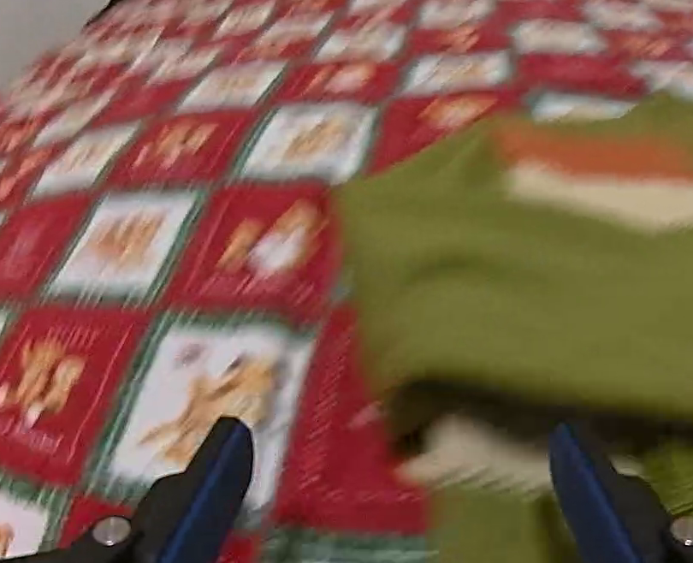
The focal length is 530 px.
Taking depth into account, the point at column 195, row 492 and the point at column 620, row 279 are 168mm apart.
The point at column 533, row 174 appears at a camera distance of 245mm.
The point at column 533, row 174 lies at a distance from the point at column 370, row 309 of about 118mm.
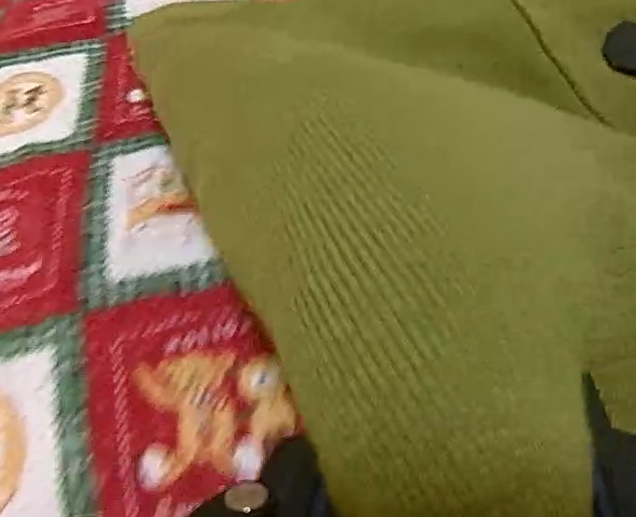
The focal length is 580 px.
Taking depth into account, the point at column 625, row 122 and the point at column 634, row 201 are 49mm apart.
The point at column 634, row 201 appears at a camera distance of 140mm.
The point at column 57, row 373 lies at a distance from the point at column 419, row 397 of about 136mm.
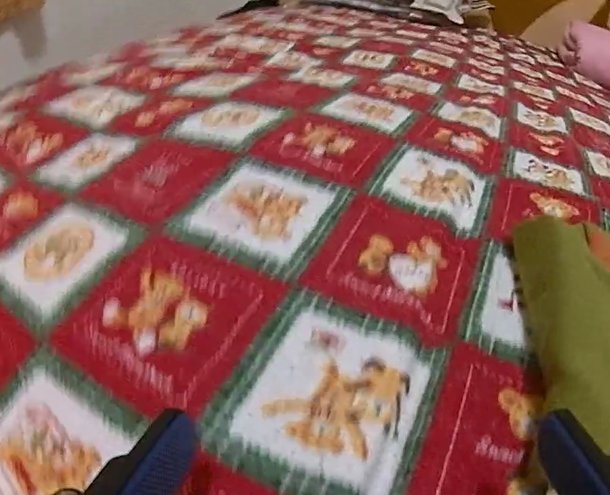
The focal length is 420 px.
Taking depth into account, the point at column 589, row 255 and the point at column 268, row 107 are 303mm apart.
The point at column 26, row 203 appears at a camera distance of 268mm.
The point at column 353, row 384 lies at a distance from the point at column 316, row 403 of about 18mm.
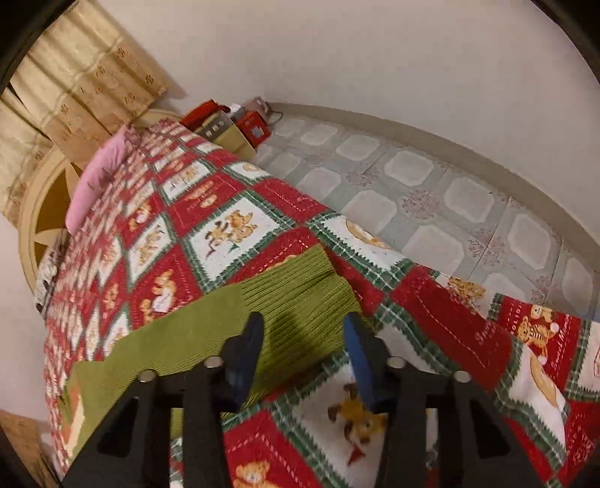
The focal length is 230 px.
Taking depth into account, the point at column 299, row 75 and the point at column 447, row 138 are 875mm apart.
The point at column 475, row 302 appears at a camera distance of 127mm.
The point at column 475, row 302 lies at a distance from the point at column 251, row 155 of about 1431mm.
